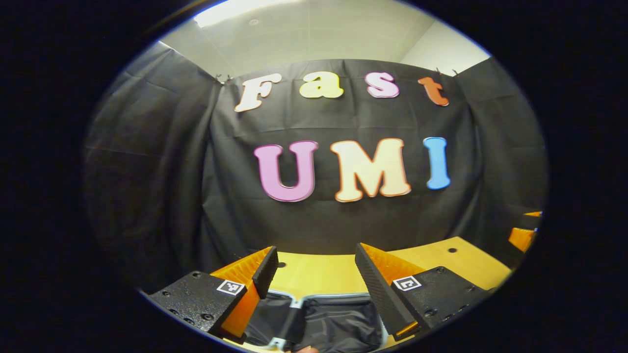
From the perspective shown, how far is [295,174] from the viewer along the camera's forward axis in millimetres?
728

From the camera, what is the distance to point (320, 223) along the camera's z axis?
28.87 inches

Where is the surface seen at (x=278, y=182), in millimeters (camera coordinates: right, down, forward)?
(-173, 20, 752)

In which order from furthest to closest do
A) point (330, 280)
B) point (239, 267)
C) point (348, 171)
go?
point (348, 171) > point (330, 280) > point (239, 267)

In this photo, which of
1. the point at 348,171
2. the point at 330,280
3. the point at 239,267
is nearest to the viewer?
the point at 239,267

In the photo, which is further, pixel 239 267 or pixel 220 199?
pixel 220 199

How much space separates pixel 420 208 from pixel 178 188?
1239 millimetres

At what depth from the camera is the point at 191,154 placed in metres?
0.685

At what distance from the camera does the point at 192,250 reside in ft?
1.969

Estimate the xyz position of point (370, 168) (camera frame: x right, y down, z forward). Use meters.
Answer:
(0.243, -0.050, 0.645)

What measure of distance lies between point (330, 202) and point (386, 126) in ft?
1.535

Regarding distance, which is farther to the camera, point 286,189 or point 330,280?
point 286,189

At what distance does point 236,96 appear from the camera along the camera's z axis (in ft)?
2.501

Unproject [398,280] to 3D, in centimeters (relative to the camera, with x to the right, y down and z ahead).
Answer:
(4.9, 6.7, 6.2)

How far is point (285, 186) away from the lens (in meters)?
0.749

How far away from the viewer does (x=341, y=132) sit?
0.664 meters

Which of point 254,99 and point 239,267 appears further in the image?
point 254,99

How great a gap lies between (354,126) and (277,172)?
0.436 meters

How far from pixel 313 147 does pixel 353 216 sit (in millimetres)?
406

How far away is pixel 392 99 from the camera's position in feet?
1.918

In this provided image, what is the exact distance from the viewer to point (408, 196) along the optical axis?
0.621 m

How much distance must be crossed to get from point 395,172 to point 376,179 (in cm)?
9.4

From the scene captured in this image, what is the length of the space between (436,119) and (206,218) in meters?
1.436
